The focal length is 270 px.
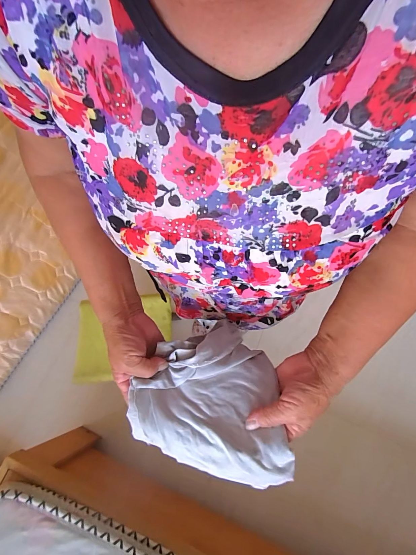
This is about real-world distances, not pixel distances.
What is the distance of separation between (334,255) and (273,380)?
18.6cm

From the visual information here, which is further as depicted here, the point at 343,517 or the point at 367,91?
the point at 343,517

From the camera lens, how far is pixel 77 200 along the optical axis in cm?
30.7

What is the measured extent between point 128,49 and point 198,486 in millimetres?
1273

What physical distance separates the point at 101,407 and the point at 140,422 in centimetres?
99.4

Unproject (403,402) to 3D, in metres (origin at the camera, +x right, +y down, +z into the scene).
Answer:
(0.770, 0.493, 1.051)

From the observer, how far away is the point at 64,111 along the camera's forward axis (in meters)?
0.183

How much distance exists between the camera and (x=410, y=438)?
101.3cm

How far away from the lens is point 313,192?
17.8 cm

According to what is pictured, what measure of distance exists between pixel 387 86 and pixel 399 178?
0.063 meters

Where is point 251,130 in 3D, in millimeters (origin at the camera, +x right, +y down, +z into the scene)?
(24, -81, 148)

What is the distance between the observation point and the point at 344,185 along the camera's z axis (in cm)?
17.5

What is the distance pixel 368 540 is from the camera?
936mm

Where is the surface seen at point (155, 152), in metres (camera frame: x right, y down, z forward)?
(-0.035, -0.084, 0.179)

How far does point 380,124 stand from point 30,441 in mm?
1552

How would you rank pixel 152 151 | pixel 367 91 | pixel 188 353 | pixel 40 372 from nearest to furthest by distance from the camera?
pixel 367 91 → pixel 152 151 → pixel 188 353 → pixel 40 372

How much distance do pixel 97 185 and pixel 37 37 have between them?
3.75 inches

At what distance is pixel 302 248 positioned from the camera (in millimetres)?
205

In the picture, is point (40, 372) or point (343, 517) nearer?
point (343, 517)

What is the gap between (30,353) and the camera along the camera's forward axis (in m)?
1.249

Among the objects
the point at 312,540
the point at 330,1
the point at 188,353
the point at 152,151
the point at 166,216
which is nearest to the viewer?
the point at 330,1

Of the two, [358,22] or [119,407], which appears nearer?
[358,22]

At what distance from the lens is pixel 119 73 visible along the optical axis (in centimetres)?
15.4
